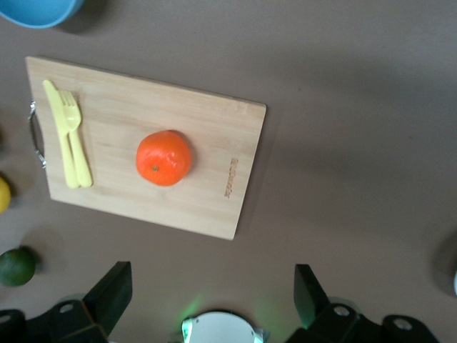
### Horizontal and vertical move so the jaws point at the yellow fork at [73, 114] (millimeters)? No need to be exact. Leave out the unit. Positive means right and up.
-216, 127

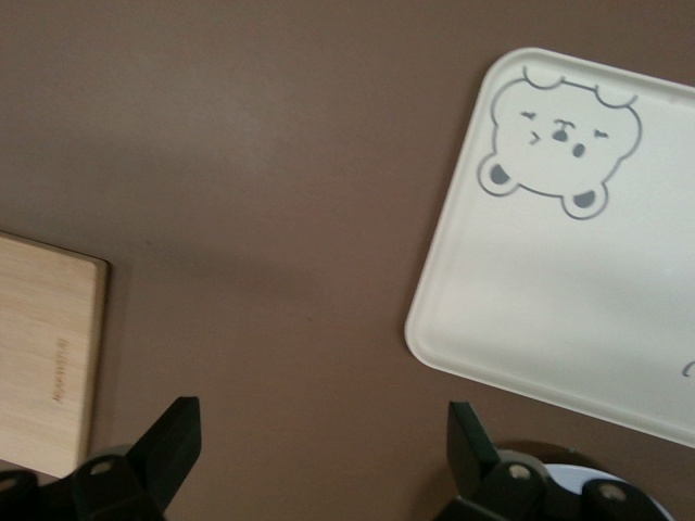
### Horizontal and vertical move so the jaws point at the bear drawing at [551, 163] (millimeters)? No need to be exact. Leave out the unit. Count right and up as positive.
170, 128

